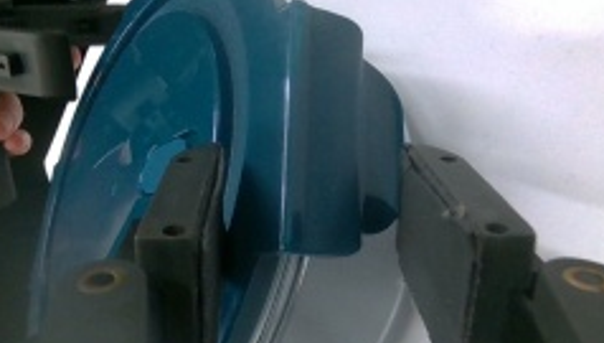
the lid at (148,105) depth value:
17.0 centimeters
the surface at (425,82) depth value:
17.0 centimeters
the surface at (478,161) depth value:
14.9 centimeters
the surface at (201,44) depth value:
13.1 centimeters
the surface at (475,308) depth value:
7.2 centimeters
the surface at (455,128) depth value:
15.7 centimeters
